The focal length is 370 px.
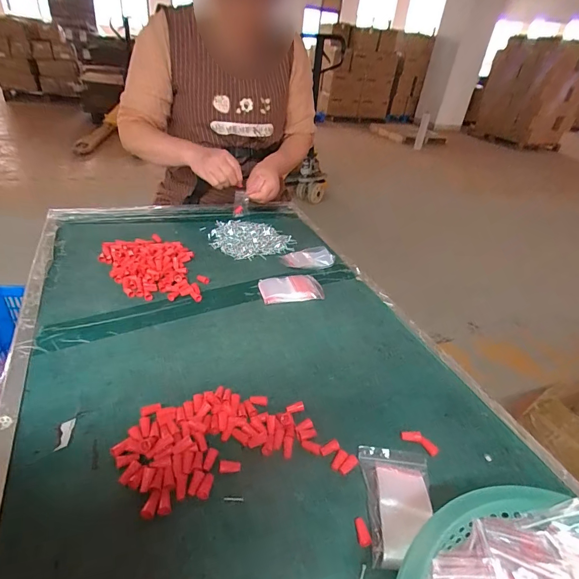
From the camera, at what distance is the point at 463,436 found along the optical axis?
1.517ft

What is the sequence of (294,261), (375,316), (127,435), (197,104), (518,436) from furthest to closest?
(197,104), (294,261), (375,316), (518,436), (127,435)

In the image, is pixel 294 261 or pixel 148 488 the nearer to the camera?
pixel 148 488

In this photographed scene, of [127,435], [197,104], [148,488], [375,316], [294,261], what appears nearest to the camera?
[148,488]

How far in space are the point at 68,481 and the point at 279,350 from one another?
11.70 inches

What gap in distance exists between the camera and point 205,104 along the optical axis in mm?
990

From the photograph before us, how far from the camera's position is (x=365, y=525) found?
35.3cm

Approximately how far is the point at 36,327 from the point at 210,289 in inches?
10.57

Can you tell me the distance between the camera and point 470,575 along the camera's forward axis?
25.4 cm

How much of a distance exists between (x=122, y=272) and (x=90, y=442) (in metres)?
0.342

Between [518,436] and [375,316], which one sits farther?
[375,316]

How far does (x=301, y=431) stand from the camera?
432mm

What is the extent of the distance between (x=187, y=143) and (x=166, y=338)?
1.739ft

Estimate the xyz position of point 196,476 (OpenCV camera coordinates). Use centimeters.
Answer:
(-9.4, 19.1, 37.3)

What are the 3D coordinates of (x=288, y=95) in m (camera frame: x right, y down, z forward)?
(-0.003, -0.536, 1.014)

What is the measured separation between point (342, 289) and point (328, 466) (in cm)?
37.9

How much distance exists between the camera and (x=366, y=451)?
414 millimetres

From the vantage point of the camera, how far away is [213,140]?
993mm

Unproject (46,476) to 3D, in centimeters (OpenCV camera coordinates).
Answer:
(-24.2, 18.7, 36.6)

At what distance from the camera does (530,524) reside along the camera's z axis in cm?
29.7

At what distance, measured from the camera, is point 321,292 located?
0.687 m

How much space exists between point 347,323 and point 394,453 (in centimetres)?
25.2

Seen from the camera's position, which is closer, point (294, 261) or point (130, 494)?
point (130, 494)
